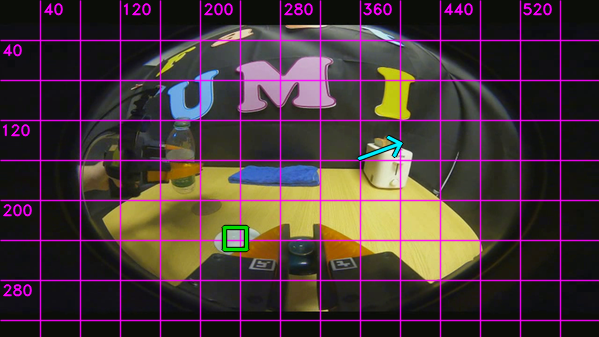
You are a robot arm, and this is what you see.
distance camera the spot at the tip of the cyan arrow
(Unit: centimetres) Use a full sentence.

From where the picture was taken, the spot at the tip of the cyan arrow is about 49.1 centimeters away.

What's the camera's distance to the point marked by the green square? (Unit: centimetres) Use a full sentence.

Looking through the camera, the point marked by the green square is about 22.2 centimeters away.

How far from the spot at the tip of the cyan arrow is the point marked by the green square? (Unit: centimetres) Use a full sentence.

The direct distance between the point marked by the green square and the spot at the tip of the cyan arrow works out to 70.9 centimeters.

